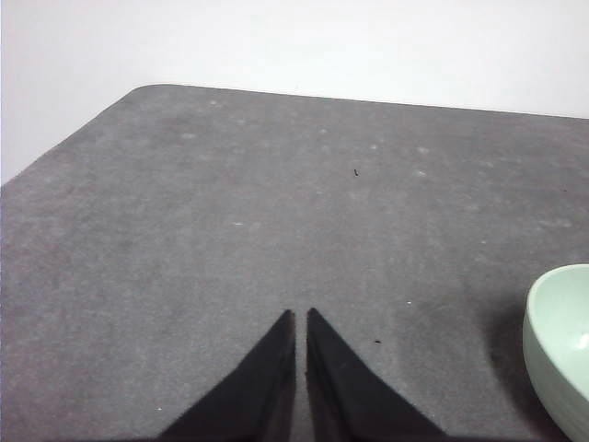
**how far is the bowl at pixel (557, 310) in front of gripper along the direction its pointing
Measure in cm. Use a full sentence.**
Along the gripper's pointing direction, the bowl at pixel (557, 310) lies ahead of the fingertips by 11.5 cm.

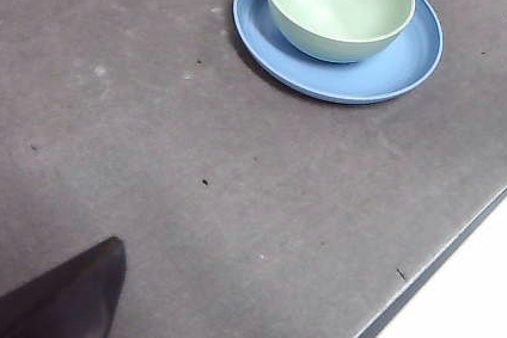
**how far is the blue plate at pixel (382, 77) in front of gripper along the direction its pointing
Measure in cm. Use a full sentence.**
Along the gripper's pointing direction, the blue plate at pixel (382, 77) lies ahead of the fingertips by 37.3 cm.

